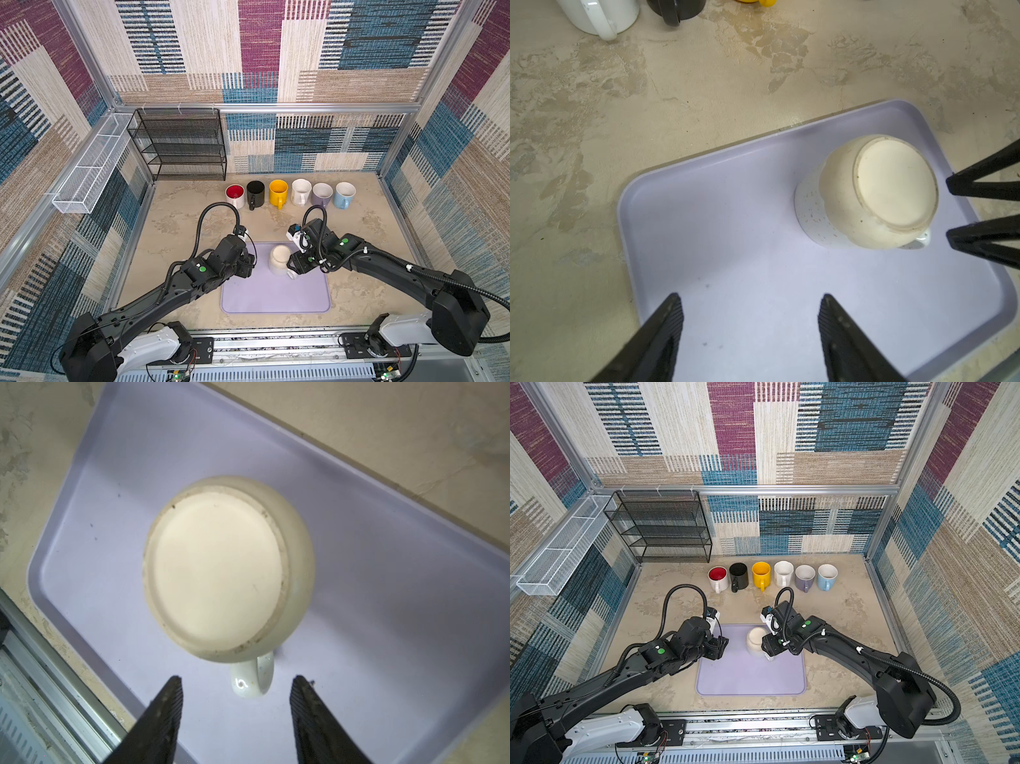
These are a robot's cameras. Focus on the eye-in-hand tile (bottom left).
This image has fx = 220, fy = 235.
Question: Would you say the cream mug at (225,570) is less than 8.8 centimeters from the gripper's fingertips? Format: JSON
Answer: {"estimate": true}

